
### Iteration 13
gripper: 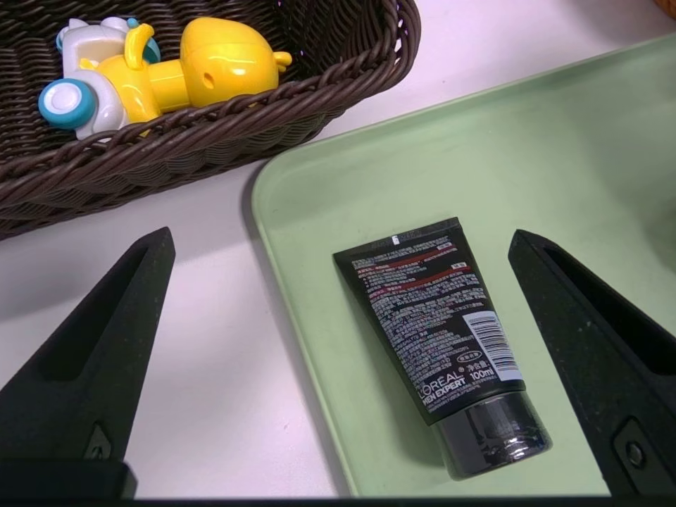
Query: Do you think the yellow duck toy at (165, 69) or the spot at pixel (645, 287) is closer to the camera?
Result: yellow duck toy at (165, 69)

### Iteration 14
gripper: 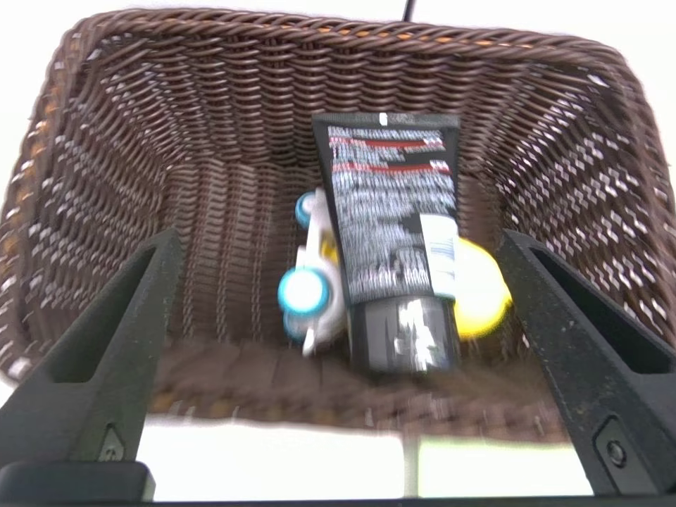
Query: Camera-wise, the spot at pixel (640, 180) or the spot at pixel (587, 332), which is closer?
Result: spot at pixel (587, 332)
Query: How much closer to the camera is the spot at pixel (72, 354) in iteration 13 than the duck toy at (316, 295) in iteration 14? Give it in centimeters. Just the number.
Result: 14.5
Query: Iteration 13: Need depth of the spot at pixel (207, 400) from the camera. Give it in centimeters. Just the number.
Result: 23.7
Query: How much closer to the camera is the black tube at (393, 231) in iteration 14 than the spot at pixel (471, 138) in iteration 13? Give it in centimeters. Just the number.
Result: 9.0
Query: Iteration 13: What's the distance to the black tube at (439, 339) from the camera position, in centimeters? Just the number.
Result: 22.0
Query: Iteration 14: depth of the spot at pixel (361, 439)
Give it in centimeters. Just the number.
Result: 26.5
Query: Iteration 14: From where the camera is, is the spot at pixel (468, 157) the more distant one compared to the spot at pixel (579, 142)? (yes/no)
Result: yes
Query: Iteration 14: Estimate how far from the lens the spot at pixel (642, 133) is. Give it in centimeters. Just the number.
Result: 22.5
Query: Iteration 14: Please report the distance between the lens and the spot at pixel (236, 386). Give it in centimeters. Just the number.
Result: 17.5
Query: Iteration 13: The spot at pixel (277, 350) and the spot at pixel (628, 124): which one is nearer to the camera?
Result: spot at pixel (277, 350)
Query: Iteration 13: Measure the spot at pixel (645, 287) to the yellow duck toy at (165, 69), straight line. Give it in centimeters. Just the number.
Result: 29.6
